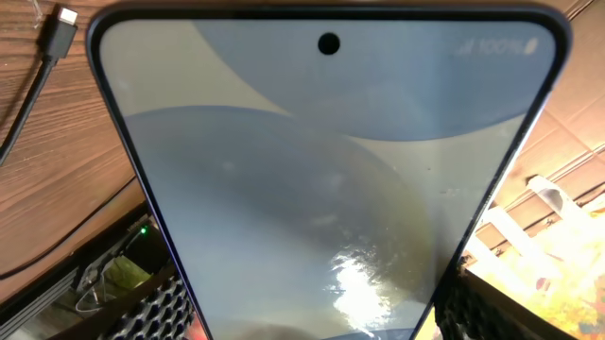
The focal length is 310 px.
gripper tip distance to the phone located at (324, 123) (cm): 5.5
